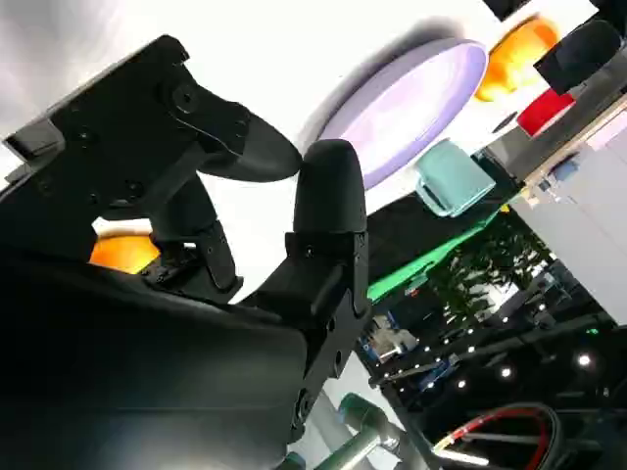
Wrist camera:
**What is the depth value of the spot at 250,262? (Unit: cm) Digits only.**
50.5

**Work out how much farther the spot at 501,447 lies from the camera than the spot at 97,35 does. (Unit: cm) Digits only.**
368.8

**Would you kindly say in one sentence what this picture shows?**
It shows a close, tilted view of a dark gripper above a white surface with colourful tableware, in a large indoor space.

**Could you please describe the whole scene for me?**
A black robotic gripper reaches over a bright white surface holding a pale purple plate, a light teal mug, and some orange and red items. The view is tilted, and beyond the surface there is a dark indoor area with ceiling lights, some greenery and a bright green strip.

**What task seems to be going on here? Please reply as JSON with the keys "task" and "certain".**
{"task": "a robotic gripper working among tableware on a white surface", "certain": false}

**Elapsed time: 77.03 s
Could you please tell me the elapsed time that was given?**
77.03 s

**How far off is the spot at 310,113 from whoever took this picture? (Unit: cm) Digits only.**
27.9

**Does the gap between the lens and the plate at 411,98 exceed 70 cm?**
No

